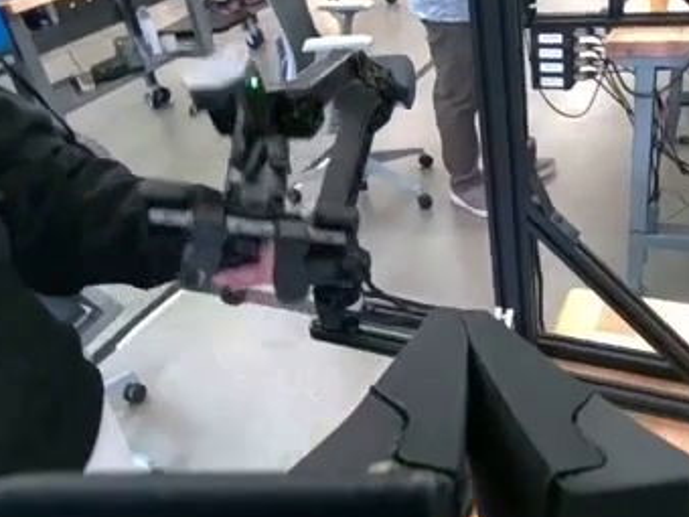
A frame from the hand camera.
### what is distance of the point at x=67, y=49 to the camera
The distance from the camera to the point at x=67, y=49 is 370.1 centimetres.

### Which is the far one, the point at x=536, y=390 or the point at x=533, y=315?
Between the point at x=536, y=390 and the point at x=533, y=315, the more distant from the lens is the point at x=533, y=315.

### What's the front-to-back distance from the point at x=55, y=483 to the point at x=406, y=161, relative to the camera?
In this image, the point at x=406, y=161 is behind the point at x=55, y=483 by roughly 305.3 centimetres.

### Give me the direct distance from the point at x=55, y=483 to the point at x=533, y=315.
As the crow flies, the point at x=55, y=483 to the point at x=533, y=315 is 67.4 centimetres.

